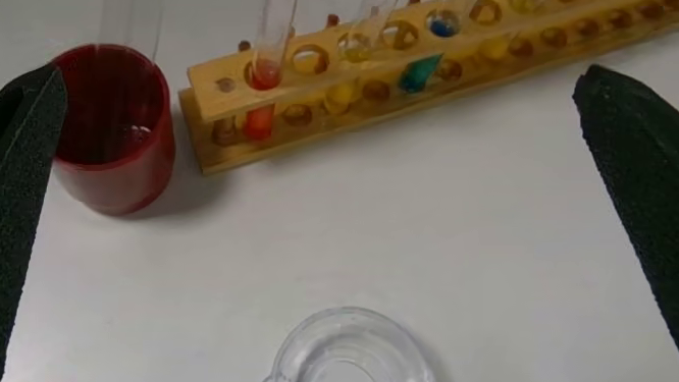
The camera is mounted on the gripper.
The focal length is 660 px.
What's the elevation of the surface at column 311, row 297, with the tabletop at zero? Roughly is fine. 0 in
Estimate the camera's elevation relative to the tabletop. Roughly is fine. 17 in
